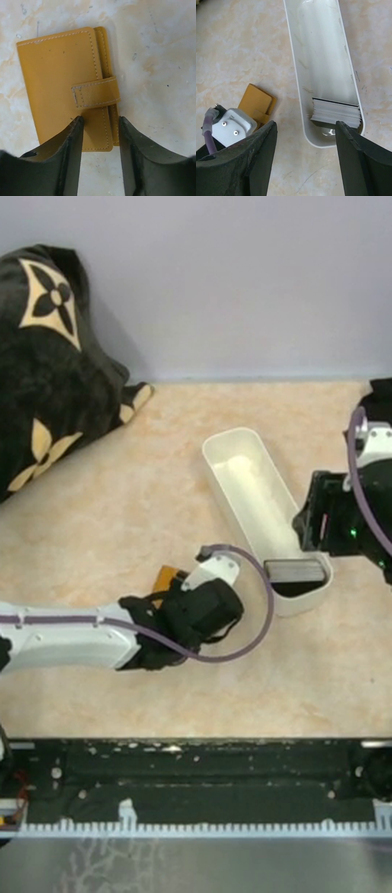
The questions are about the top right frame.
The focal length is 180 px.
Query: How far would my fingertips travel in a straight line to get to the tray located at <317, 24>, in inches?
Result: 12.5 inches
